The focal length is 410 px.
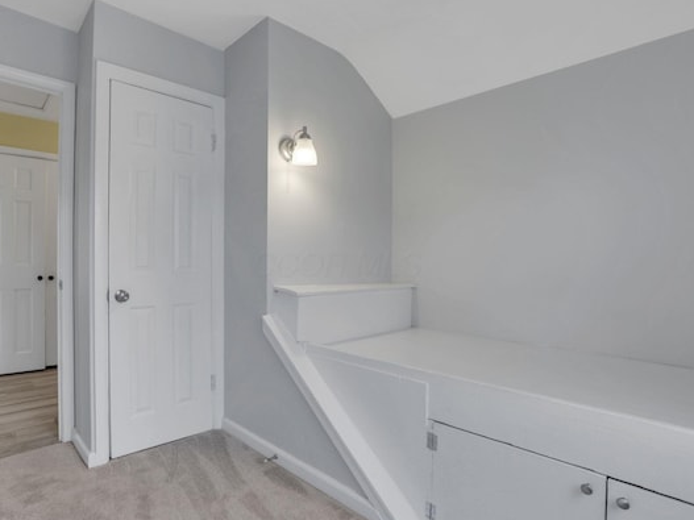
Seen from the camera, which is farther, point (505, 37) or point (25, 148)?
point (25, 148)

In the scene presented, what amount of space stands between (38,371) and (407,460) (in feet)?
12.1

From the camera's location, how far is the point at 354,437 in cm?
178

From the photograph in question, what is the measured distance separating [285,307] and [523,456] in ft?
3.95

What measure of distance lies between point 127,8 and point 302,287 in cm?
167

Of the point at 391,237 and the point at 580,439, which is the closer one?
the point at 580,439

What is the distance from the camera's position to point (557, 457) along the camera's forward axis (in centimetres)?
126

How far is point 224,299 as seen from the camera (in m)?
2.51

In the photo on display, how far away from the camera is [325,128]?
2384 millimetres

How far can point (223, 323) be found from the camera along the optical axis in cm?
251

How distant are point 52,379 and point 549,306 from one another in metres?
3.89

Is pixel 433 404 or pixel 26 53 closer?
pixel 433 404

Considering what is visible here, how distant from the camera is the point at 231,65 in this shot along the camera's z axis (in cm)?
246

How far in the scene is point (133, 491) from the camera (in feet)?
5.98

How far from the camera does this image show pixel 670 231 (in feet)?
5.62

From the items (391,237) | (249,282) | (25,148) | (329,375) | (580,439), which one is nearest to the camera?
(580,439)

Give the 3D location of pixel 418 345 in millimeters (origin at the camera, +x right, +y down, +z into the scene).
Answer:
(344, 417, 2023)

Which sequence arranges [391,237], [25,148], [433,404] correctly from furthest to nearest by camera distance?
[25,148], [391,237], [433,404]

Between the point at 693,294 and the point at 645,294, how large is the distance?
151 millimetres

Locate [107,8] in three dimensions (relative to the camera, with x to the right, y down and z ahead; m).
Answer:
(-1.20, -1.25, 2.05)

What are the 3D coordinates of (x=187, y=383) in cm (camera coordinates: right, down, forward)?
(-93, 72, 238)

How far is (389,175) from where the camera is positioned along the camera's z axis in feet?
8.94

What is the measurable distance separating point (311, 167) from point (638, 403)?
5.79 ft
